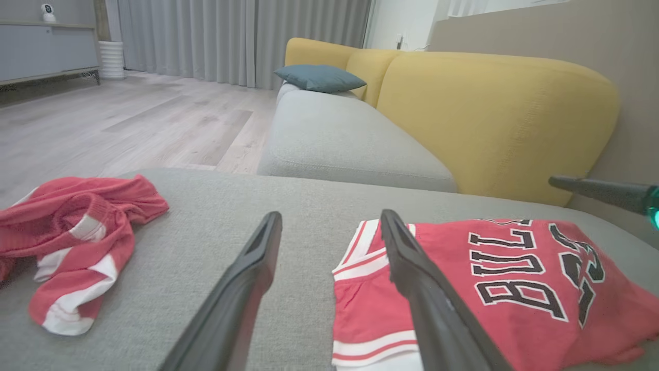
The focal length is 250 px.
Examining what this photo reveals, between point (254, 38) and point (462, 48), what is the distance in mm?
2780

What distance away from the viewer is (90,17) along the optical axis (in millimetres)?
2348

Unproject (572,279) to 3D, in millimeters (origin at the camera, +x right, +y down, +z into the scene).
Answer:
(206, 70, 204)

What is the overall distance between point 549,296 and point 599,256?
12.8cm

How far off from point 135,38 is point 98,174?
121.68 inches

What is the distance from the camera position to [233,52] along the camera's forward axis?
319.8cm

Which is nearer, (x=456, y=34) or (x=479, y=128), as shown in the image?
(x=479, y=128)

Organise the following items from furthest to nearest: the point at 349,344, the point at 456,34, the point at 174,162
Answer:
1. the point at 456,34
2. the point at 174,162
3. the point at 349,344

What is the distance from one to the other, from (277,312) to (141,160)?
4.279 feet

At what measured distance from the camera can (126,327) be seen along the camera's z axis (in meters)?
0.187

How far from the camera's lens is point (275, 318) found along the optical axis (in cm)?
21.4

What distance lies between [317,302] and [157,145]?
150.0 cm

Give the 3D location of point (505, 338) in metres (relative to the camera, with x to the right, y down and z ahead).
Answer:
(0.137, 0.110, 0.190)

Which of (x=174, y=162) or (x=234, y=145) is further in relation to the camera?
(x=234, y=145)

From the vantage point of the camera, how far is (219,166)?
124.9cm

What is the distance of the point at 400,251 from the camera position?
7.9cm

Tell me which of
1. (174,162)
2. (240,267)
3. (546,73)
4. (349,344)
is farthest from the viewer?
(174,162)

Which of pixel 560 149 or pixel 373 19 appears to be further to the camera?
pixel 373 19

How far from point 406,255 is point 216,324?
0.182 feet

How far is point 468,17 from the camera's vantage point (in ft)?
4.207

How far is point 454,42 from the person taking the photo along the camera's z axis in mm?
1392

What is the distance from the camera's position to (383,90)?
1.516 metres

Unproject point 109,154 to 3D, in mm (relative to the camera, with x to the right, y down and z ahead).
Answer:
(-1059, -206, 1176)
